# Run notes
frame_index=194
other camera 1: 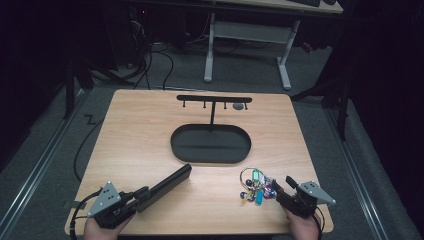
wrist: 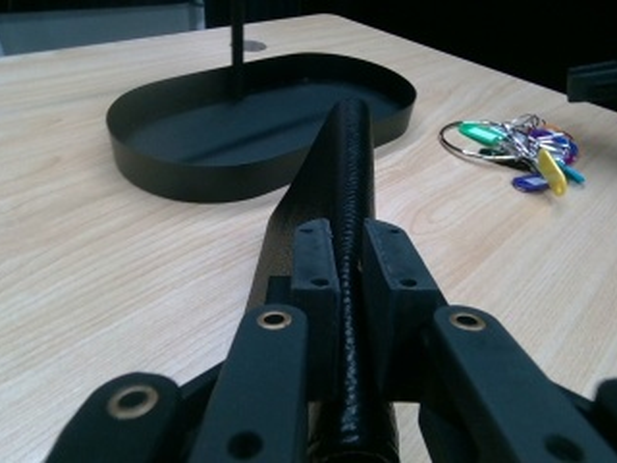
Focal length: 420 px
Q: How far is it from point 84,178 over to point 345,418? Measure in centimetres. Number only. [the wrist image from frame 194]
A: 28.3
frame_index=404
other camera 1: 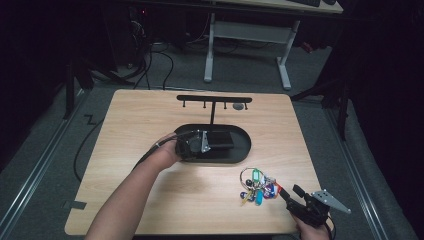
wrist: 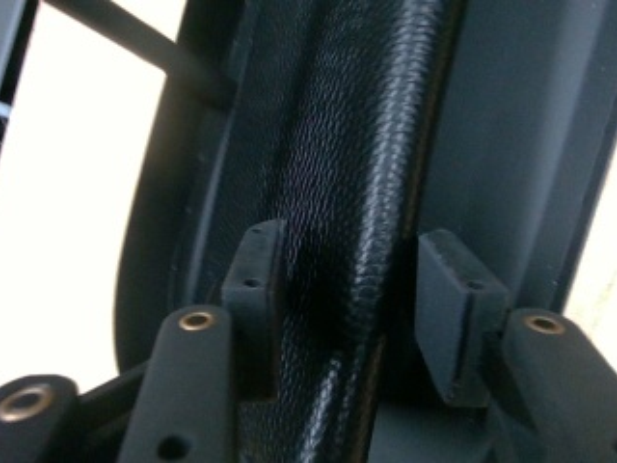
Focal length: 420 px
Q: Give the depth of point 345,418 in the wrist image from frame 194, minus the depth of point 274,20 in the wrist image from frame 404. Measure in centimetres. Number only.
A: -9.6
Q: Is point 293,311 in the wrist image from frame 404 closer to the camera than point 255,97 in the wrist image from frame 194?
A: yes
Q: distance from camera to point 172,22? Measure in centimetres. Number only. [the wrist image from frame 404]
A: 22.7
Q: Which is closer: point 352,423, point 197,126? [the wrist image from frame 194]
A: point 352,423
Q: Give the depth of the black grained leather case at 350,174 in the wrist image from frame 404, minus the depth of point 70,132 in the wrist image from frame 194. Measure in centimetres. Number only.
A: -23.5
